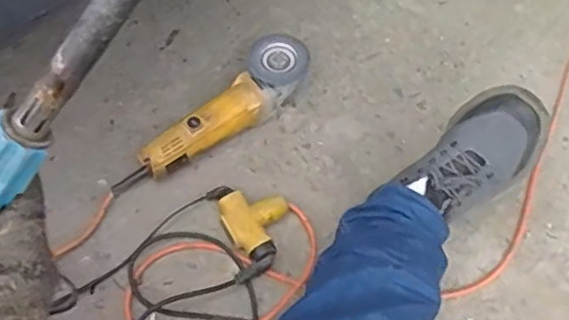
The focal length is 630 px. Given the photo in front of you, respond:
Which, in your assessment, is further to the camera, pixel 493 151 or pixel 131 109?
pixel 131 109

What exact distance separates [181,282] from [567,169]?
54.2 cm

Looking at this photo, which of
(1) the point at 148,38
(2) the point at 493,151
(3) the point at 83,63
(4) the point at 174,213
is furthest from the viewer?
(1) the point at 148,38

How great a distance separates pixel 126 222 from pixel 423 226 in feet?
1.205

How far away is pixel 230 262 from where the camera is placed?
0.803m

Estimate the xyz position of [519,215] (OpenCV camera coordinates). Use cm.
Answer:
(30.7, 7.0, 87.0)

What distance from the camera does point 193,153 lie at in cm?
81.9

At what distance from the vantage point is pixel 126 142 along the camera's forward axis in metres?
0.845

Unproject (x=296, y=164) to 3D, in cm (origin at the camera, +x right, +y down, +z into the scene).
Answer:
(1.4, 0.5, 86.2)

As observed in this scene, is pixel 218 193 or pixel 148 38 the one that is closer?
pixel 218 193

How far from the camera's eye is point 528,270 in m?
0.842

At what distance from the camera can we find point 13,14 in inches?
18.84

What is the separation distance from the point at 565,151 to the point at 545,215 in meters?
0.102

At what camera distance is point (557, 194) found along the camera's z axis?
884 millimetres

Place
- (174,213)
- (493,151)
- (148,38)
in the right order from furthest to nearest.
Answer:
(148,38) > (174,213) > (493,151)

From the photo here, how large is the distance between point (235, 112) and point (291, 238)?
17.7 cm

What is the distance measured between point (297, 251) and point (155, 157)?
218 millimetres

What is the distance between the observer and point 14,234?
0.278 meters

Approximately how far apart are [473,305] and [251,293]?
0.275 metres

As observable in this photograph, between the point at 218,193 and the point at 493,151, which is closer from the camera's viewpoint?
the point at 493,151

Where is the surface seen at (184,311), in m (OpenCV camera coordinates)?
(-0.123, 0.183, 0.775)

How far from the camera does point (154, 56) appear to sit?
2.923 ft

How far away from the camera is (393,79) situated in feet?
3.057
